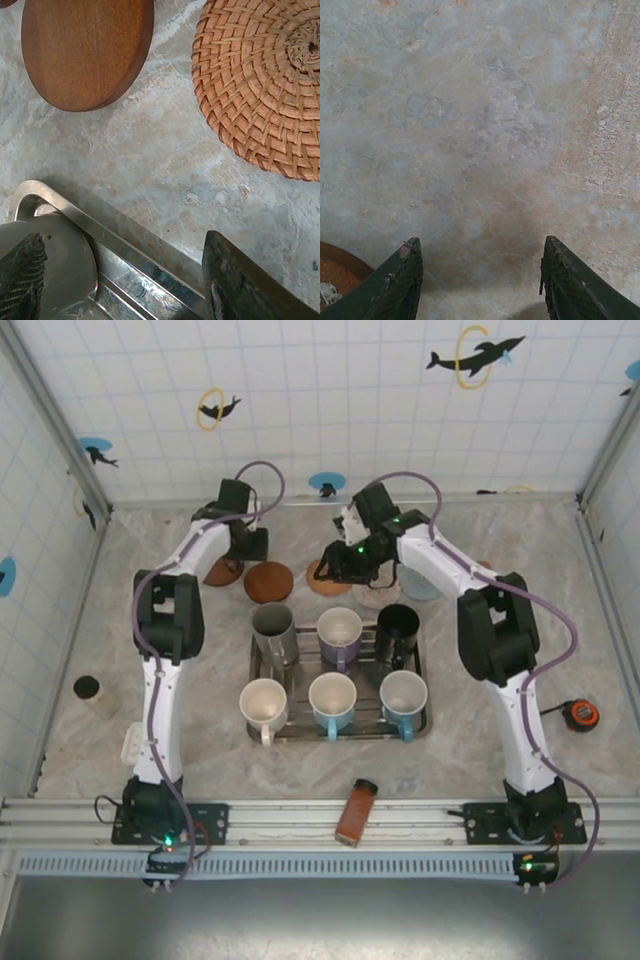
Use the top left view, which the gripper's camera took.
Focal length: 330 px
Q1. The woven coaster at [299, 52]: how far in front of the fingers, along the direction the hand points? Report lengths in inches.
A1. The fingertips would draw level with the woven coaster at [299, 52] after a forward move of 2.7 in.

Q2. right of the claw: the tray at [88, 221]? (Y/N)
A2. N.

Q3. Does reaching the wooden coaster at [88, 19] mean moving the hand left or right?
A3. To reach the wooden coaster at [88, 19], the hand has to go left.

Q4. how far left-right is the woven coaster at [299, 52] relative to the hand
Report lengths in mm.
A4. The side-to-side move that centers the gripper on the woven coaster at [299, 52] is 74 mm right.

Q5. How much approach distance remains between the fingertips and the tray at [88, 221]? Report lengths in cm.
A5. Only counting the approach direction, the tray at [88, 221] is forward of the fingertip plane by 9.5 cm.

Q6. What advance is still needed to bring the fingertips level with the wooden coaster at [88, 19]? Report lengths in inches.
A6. The axial distance from the jaws to the wooden coaster at [88, 19] is 5.5 in.

